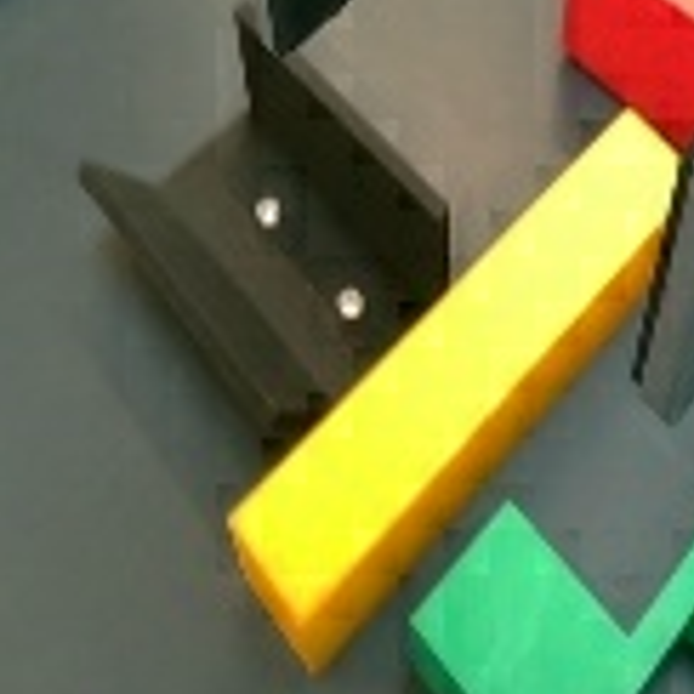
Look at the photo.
Assess if the spot at (457, 651) is at a larger distance from the camera than the spot at (241, 418). Reply YES or NO.
NO.
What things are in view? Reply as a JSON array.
["yellow bar", "dark U-shaped fixture with two shiny screws", "green angular block", "red block", "dark gripper parts at the edges"]
What's the depth to the yellow bar at (446, 401) in metres?
It's about 0.297 m away.
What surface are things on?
A plain grey surface
What distance is the fixture at (275, 258) from the camera at in metres?
Somewhere near 0.368 m.
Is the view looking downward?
Yes, from above
camera to the spot at (469, 219) distance pls
I need it in metres.
That's 0.378 m.
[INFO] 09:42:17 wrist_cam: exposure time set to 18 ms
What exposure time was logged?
18 ms
